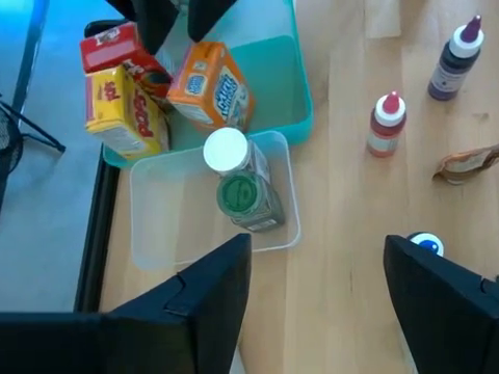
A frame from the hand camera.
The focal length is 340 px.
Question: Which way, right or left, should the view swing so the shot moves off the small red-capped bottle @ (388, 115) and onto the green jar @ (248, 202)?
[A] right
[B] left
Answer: [B]

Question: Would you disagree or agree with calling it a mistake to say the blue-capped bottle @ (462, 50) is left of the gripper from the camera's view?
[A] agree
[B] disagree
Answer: [A]

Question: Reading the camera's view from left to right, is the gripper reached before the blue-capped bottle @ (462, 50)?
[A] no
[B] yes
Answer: [B]

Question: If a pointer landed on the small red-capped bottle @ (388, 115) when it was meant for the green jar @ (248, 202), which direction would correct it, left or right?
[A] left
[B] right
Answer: [A]

